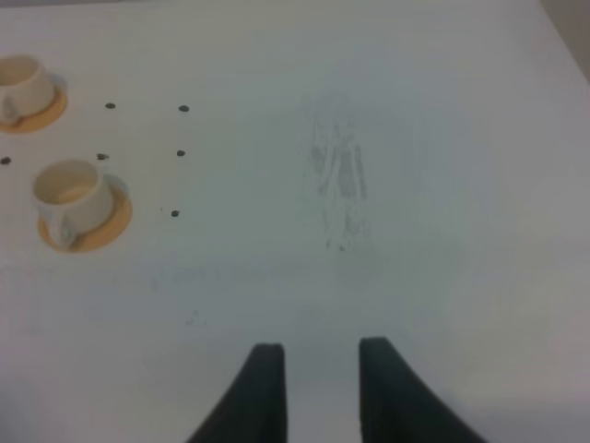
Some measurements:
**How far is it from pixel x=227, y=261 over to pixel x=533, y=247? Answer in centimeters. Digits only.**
23.6

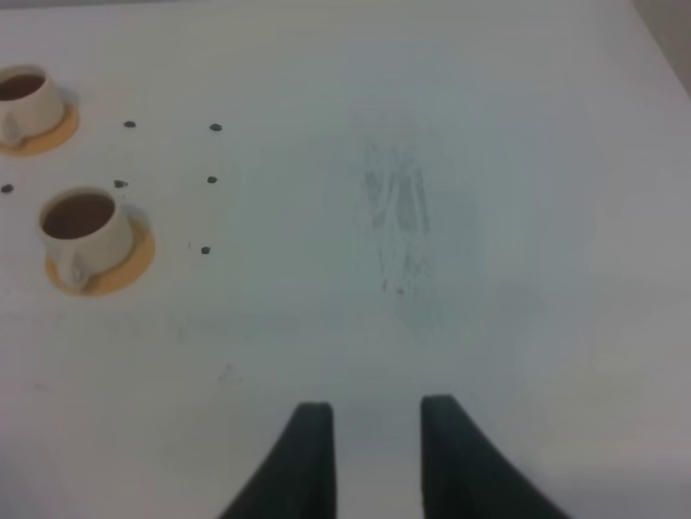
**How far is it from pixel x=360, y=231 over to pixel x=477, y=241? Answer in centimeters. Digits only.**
8.4

